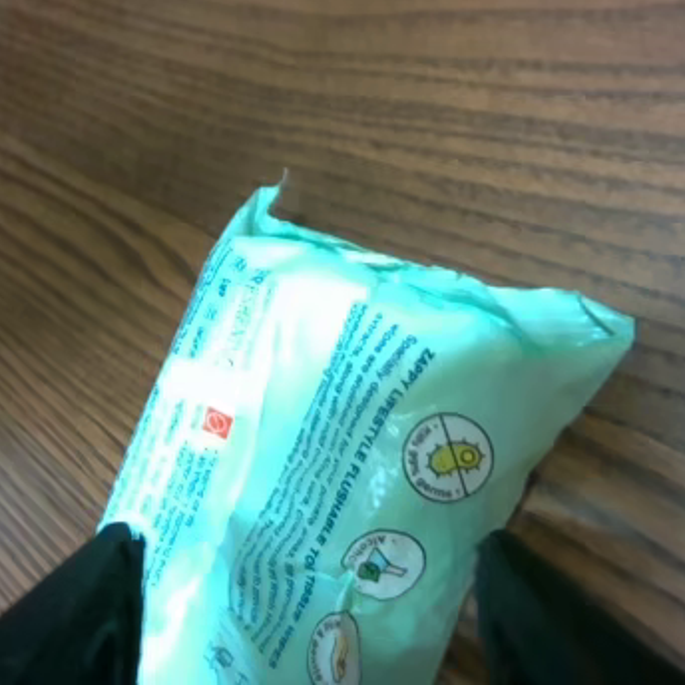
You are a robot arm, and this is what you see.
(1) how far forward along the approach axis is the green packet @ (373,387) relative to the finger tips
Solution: 1.4 centimetres
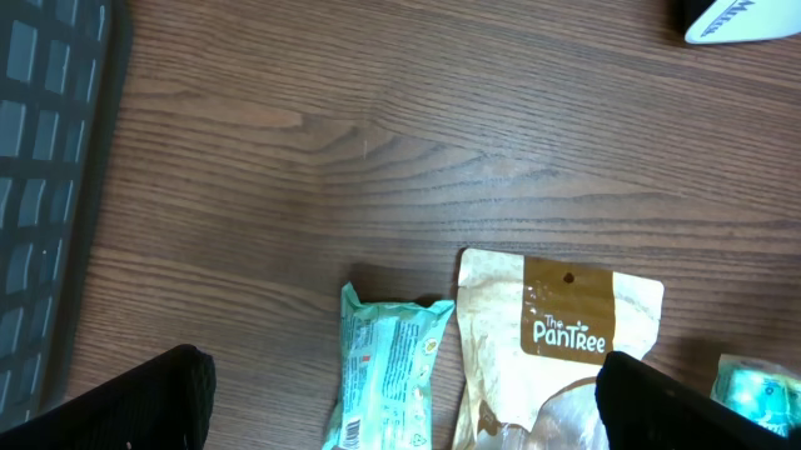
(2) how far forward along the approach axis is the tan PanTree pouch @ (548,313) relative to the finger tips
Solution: 14.9 centimetres
